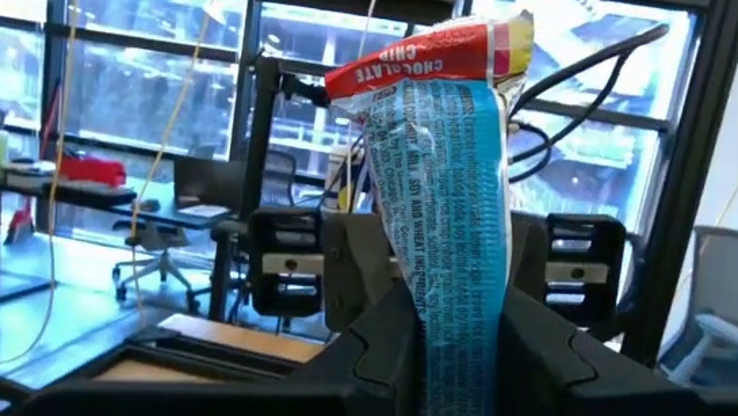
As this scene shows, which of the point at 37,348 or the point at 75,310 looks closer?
the point at 37,348

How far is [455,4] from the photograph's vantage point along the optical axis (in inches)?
123.75

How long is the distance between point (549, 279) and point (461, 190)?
16.2 cm

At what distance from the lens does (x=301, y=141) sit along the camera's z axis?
11.586ft

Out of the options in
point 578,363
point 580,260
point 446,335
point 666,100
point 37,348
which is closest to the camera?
point 578,363

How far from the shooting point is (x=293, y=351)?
76.5 centimetres

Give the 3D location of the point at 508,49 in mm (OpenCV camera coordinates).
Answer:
(27, -31, 85)

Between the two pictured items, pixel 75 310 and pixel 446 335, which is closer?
pixel 446 335

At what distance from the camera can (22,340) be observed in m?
2.247

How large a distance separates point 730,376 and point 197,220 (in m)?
2.378

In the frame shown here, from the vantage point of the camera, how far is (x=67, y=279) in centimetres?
303.2

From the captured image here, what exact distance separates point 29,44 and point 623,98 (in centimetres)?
474.8

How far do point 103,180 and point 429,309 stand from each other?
2.468m

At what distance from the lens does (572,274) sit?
21.5 cm

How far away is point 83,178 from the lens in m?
2.142

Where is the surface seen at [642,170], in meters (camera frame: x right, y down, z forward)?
(2.184, -0.303, 3.362)

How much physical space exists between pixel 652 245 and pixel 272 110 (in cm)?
87.3

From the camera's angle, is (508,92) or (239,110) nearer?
(508,92)

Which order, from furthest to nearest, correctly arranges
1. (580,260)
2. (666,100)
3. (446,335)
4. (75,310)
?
(666,100) > (75,310) > (580,260) > (446,335)

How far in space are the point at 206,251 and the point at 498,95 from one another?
3.392m

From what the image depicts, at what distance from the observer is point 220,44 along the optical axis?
349.5 centimetres

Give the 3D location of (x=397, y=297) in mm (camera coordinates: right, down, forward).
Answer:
(6, 18, 87)

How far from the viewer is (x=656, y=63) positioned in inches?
127.32
